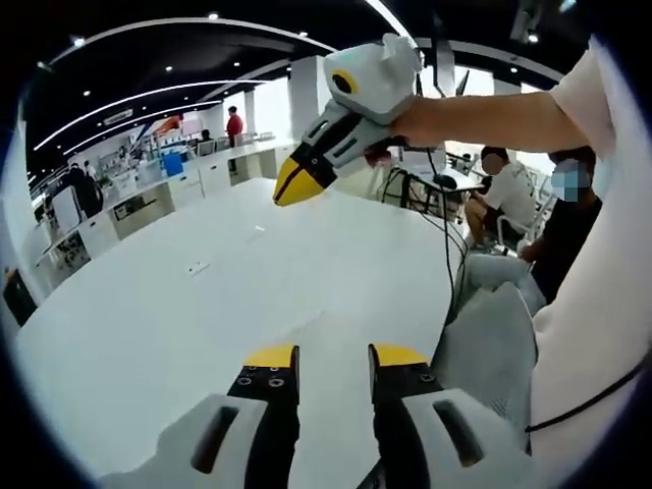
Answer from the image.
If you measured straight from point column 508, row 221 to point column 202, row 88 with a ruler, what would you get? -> roughly 704.9 centimetres
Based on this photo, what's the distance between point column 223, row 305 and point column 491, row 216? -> roughly 177.7 centimetres
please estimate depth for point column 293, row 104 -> roughly 366.9 centimetres
